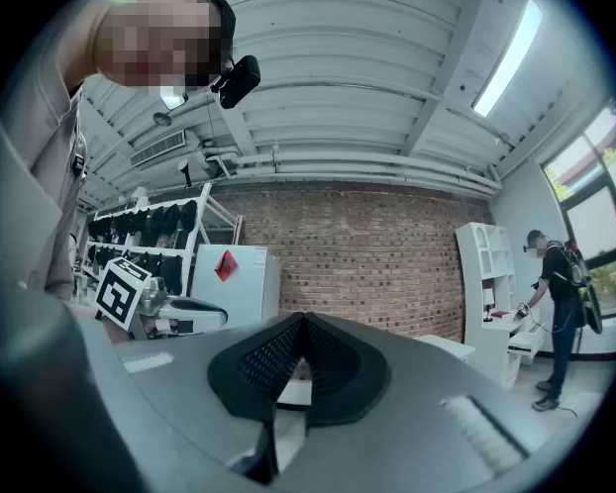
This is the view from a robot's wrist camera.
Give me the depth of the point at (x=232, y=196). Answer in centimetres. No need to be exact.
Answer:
173 cm
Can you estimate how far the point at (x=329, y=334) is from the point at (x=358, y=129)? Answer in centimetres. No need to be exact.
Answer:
188 cm
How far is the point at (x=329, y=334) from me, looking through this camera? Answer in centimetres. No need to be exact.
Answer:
8 cm
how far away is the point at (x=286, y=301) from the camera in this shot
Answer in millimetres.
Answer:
1370 mm
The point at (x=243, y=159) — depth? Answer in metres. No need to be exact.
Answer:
1.34 m
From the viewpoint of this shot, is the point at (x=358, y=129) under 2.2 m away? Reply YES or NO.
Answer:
YES
